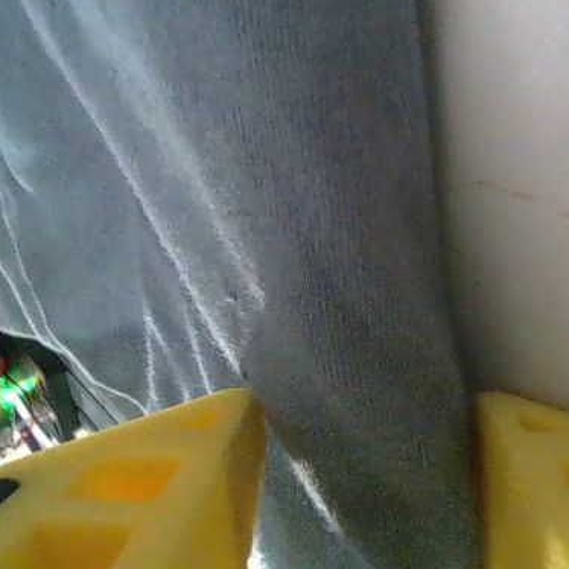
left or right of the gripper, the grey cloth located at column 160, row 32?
left
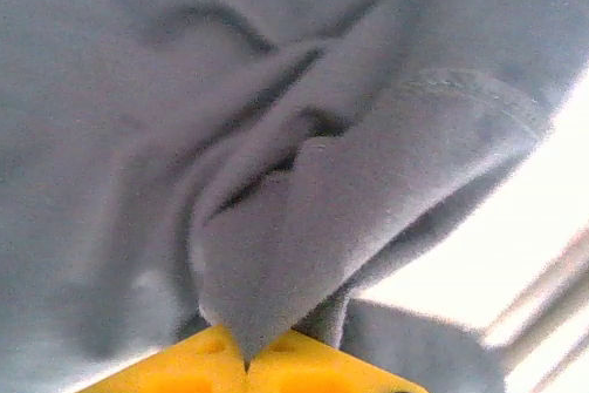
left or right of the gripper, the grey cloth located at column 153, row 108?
left
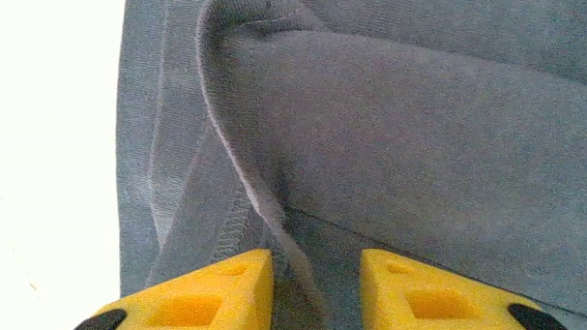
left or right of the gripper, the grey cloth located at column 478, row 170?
right
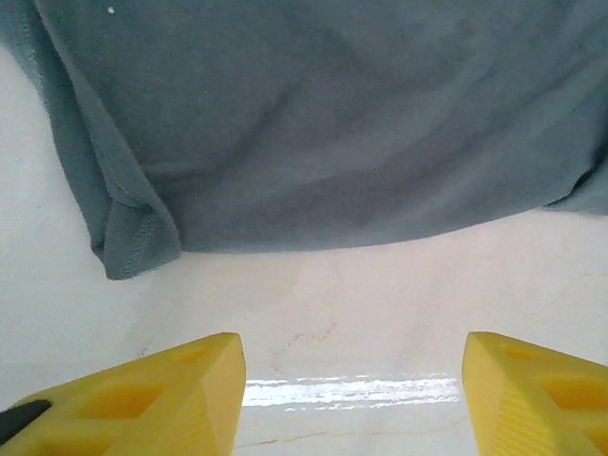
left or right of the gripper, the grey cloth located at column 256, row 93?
left
